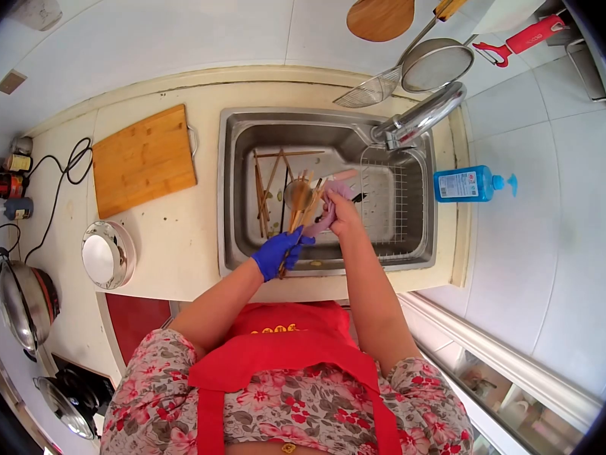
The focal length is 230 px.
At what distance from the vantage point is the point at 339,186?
1.769 feet

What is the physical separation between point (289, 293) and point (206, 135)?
0.456 metres

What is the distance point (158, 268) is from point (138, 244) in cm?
9.1

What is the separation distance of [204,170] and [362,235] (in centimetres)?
39.5

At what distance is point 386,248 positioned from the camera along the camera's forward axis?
65.2cm

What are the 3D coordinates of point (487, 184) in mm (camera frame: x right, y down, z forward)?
(471, -110, 447)

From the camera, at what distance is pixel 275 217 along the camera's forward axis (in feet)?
2.492

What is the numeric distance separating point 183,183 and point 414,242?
677 millimetres

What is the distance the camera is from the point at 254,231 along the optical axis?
0.731 metres

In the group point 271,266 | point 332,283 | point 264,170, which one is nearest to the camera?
point 271,266

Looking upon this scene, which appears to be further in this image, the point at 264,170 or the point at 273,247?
the point at 264,170

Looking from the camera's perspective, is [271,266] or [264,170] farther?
[264,170]

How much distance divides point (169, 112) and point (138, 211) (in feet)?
0.893

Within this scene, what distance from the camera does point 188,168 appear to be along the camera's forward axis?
0.513 metres

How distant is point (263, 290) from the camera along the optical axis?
59.8cm

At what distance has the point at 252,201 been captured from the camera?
73.0cm

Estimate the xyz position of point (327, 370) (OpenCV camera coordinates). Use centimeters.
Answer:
(3.0, 16.7, 23.6)

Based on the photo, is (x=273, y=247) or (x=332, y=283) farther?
(x=332, y=283)

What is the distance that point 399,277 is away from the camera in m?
0.627

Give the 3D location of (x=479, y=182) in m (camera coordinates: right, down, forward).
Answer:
(0.447, -0.113, 0.458)

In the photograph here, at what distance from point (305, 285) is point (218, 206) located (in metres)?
0.294

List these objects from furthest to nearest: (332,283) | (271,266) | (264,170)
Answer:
(264,170), (332,283), (271,266)

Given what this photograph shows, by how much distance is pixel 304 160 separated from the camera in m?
0.759
